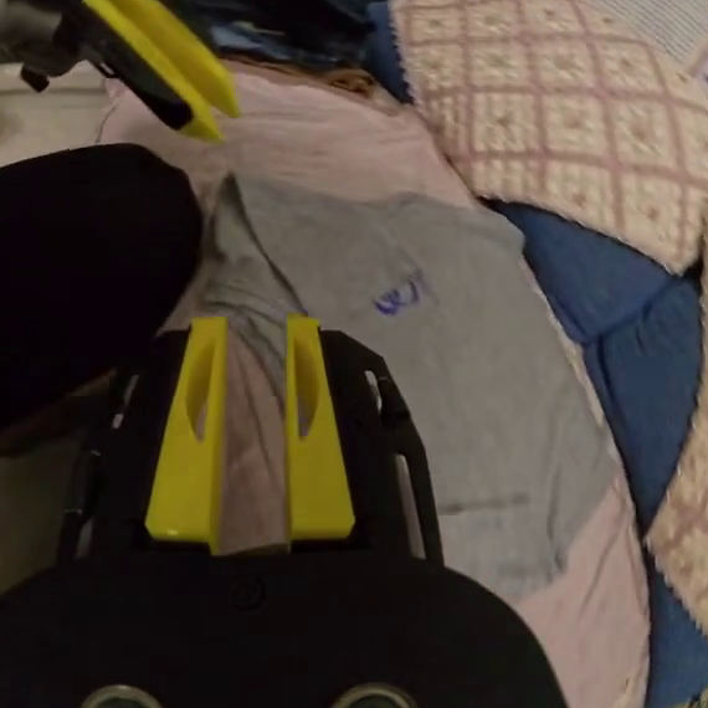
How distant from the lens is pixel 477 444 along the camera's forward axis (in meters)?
0.38

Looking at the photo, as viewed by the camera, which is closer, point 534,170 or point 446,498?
point 446,498

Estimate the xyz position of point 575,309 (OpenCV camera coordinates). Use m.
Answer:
(0.489, -0.085, 0.690)

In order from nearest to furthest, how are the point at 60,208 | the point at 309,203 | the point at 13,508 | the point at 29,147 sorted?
the point at 60,208 < the point at 309,203 < the point at 13,508 < the point at 29,147

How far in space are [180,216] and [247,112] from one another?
30.0cm

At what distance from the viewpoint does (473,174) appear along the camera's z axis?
0.74m

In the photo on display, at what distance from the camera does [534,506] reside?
0.40 metres

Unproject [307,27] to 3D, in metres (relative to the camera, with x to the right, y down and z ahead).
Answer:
(-0.058, -0.700, 0.545)

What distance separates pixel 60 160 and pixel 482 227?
2.117ft

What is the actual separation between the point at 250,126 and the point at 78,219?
33.4 centimetres

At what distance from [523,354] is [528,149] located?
0.47 m

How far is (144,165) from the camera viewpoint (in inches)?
9.24

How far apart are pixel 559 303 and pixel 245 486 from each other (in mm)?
739

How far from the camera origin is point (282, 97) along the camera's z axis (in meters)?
0.51

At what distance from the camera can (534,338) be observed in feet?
1.87

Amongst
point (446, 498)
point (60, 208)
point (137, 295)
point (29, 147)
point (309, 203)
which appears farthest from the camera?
point (29, 147)

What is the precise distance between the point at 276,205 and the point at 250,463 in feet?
0.90

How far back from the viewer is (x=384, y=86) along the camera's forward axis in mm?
844

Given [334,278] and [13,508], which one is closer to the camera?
[334,278]

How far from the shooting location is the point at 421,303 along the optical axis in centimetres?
43.4

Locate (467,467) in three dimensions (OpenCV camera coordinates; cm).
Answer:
(12.5, 12.0, 36.0)

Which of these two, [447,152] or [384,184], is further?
[447,152]

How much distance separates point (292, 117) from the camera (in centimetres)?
48.9
